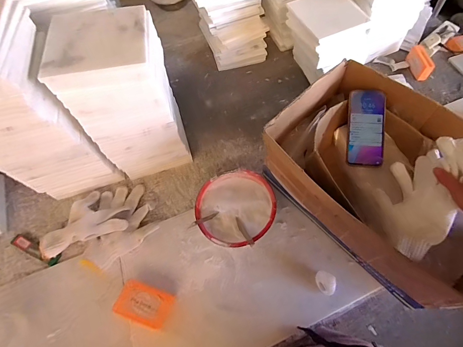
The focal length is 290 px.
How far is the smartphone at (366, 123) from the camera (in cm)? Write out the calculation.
Opposite edges: (367, 90), (365, 166)
Real size parallel to the image plane: about 16.5 cm
Size in pixels = sqrt((367 - 365)^2 + (166 - 90)^2) = 76 px
Depth = focal length * real size / size in pixels = 290 * 16.5 / 76 = 63.0 cm
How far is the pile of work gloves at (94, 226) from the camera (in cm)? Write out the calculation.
Opposite edges: (38, 246), (151, 207)
Real size parallel to the image plane: about 26.3 cm
Size in pixels = sqrt((151 - 38)^2 + (246 - 207)^2) = 120 px
Depth = focal length * real size / size in pixels = 290 * 26.3 / 120 = 63.6 cm
